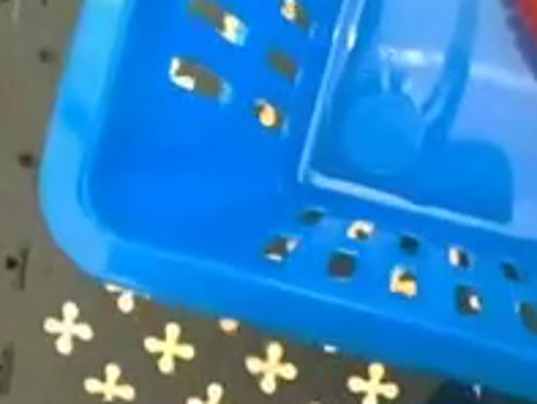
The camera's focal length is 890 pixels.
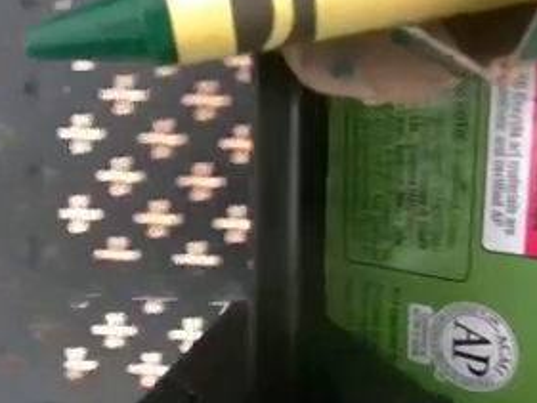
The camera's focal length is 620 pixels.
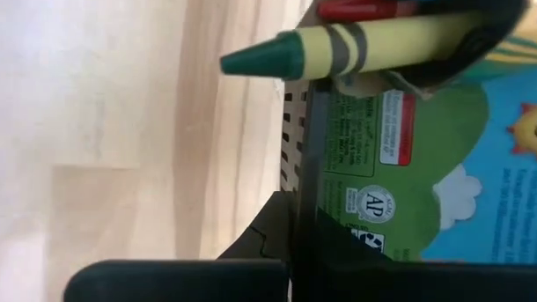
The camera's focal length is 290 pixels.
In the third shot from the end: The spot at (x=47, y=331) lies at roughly 145 millimeters from the camera.
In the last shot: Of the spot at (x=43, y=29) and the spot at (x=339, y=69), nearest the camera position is the spot at (x=339, y=69).
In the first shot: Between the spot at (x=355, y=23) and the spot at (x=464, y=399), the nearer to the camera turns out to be the spot at (x=464, y=399).
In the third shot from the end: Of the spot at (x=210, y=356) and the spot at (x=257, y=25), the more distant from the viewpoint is the spot at (x=210, y=356).
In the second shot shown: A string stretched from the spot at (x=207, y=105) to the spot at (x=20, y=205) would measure 43 millimeters.
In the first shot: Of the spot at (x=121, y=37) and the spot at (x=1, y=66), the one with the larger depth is the spot at (x=1, y=66).
